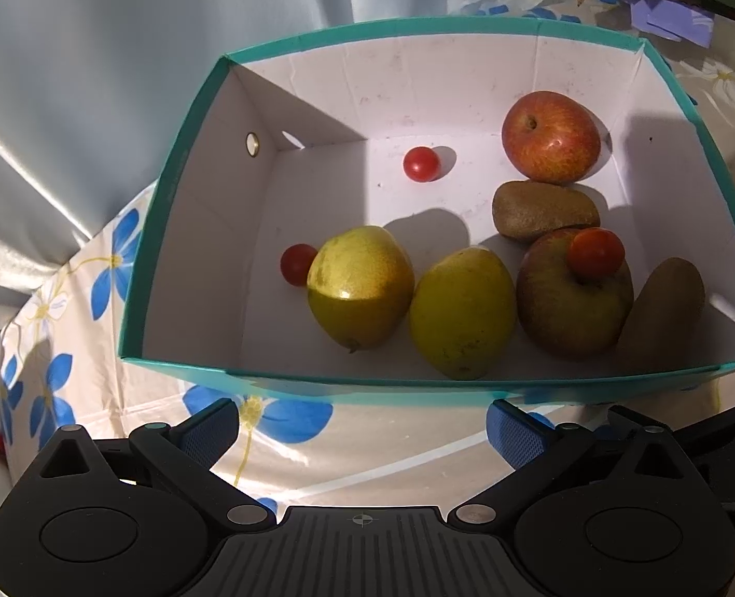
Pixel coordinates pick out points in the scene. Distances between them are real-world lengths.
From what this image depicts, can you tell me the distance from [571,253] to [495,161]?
0.132m

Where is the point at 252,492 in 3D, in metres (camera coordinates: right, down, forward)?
(-0.073, 0.123, 0.217)

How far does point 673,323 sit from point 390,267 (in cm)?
14.3

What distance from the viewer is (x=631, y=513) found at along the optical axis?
0.051 metres

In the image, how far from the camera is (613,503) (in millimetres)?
55

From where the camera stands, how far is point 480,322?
0.174m

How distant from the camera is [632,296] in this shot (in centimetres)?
16.5

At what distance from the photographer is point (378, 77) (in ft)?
0.764

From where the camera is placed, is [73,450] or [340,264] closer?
[73,450]

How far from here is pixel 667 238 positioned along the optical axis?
0.624 feet

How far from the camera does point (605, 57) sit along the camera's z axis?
18.3 cm

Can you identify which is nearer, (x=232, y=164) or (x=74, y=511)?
(x=74, y=511)

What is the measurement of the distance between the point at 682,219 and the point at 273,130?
29.8 centimetres

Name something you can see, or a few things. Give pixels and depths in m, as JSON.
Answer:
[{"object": "greenish apple", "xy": [572, 302], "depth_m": 0.167}, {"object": "pale curtain", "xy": [74, 95], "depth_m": 0.210}, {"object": "cherry tomato", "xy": [595, 251], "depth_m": 0.153}, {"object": "red apple", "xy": [549, 137], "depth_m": 0.207}, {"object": "teal-rimmed white box", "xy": [193, 137], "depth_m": 0.196}, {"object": "tablecloth", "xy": [308, 459], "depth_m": 0.220}]

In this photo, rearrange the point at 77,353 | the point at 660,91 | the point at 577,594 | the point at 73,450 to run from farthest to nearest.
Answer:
1. the point at 77,353
2. the point at 660,91
3. the point at 73,450
4. the point at 577,594

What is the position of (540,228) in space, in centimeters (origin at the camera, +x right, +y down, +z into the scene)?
(10.0, -4.1, 20.6)

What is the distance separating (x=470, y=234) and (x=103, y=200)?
1.100ft

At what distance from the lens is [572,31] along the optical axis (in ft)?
0.567
